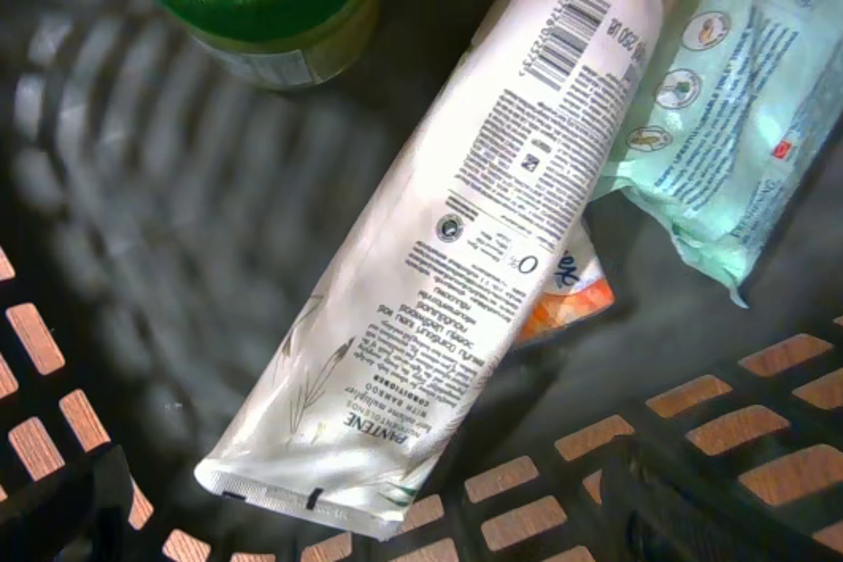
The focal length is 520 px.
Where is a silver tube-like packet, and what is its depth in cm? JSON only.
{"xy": [397, 340], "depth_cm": 14.8}
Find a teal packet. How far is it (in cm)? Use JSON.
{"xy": [758, 64], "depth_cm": 15.3}
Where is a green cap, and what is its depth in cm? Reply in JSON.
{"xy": [289, 23], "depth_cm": 12.9}
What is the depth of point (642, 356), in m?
0.205
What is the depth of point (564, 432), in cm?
20.1
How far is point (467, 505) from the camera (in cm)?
18.4
